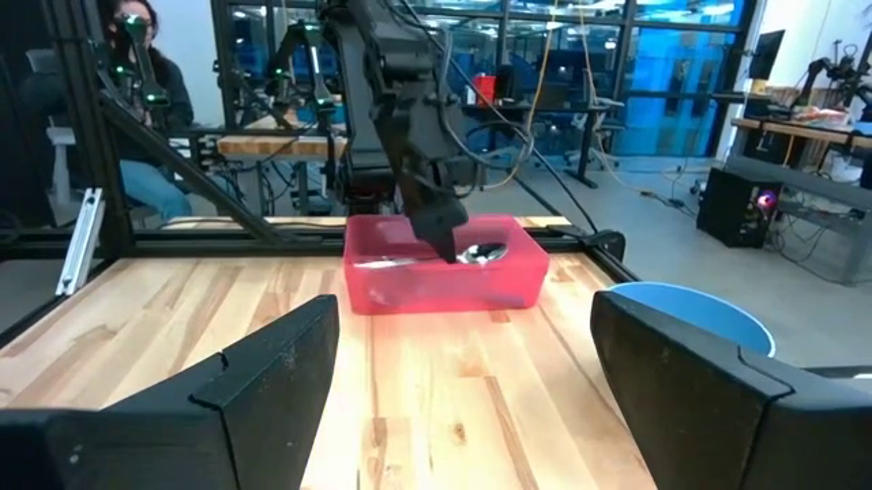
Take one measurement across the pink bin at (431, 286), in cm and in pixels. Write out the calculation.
True size: about 24.5 cm
Edge pixels: (344, 264), (548, 264)
Size in the image = 548 - 344 = 204 px
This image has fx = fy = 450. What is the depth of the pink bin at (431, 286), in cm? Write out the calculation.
Depth = focal length * true size / size in the image = 450 * 24.5 / 204 = 54.0 cm
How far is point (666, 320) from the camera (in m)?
0.09
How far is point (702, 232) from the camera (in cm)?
332.7
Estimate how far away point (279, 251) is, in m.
0.68
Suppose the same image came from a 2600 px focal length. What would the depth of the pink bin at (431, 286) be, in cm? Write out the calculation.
Depth = focal length * true size / size in the image = 2600 * 24.5 / 204 = 312.3 cm
